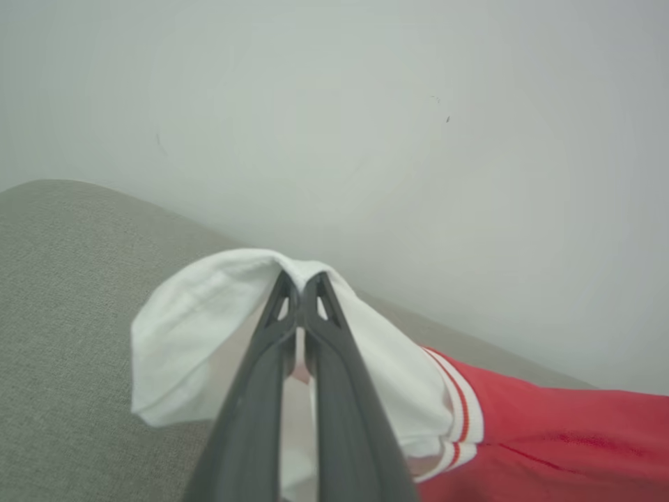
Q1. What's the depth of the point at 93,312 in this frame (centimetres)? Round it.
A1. 25 centimetres

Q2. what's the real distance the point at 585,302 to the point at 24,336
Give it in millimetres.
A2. 824 millimetres

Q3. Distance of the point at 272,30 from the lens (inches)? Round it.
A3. 17 inches

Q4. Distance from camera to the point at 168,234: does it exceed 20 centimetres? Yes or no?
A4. yes

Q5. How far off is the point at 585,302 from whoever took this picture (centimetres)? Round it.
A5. 68 centimetres

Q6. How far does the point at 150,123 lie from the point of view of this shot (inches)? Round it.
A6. 20 inches

